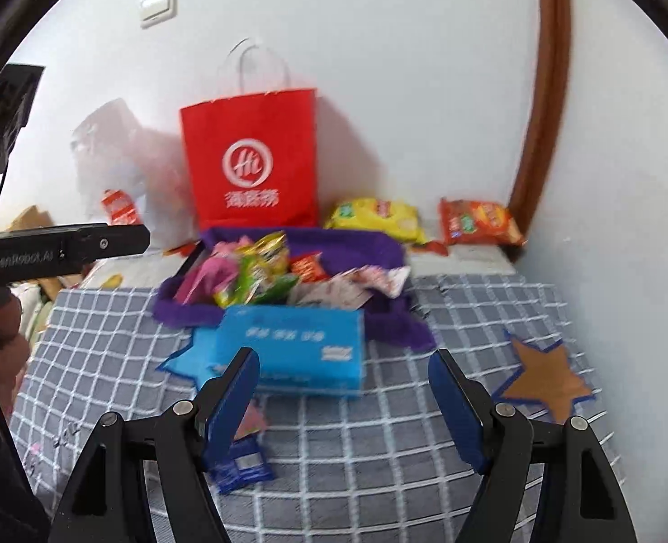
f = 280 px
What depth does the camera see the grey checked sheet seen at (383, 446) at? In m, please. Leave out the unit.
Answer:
0.232
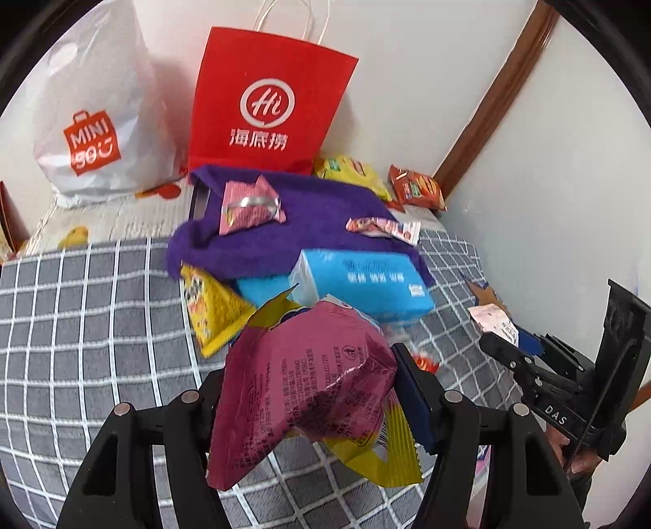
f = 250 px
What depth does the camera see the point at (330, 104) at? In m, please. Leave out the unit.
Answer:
0.330
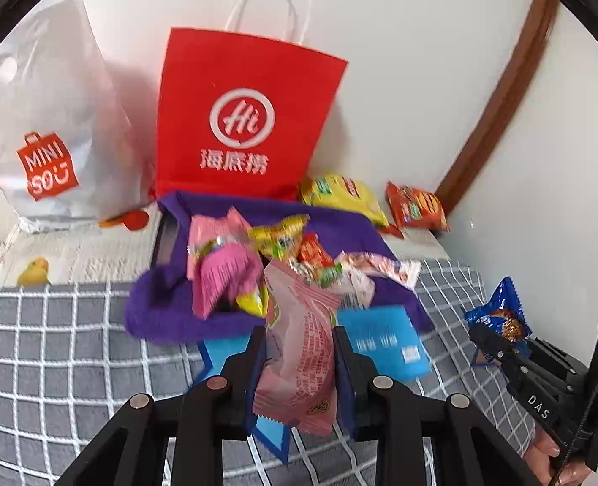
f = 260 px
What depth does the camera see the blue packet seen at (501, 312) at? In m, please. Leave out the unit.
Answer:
0.157
